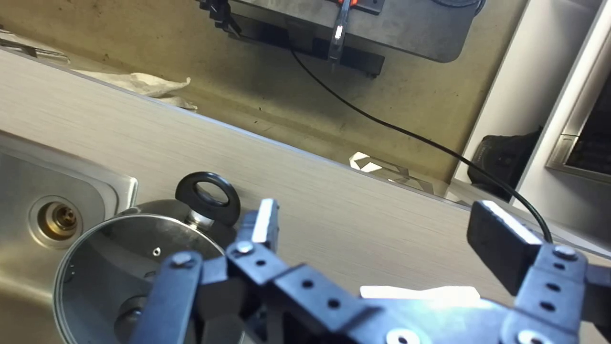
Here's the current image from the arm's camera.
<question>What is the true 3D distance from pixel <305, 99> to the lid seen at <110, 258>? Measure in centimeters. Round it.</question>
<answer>104 centimetres</answer>
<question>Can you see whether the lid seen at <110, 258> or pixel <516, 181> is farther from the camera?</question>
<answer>Pixel <516, 181></answer>
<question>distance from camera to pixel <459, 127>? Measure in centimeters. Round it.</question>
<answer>137 centimetres</answer>
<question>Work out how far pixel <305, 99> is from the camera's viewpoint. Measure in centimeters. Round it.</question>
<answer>140 centimetres</answer>
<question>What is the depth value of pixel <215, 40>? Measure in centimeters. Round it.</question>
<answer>136 centimetres</answer>
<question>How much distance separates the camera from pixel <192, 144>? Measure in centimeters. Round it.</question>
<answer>51 centimetres</answer>
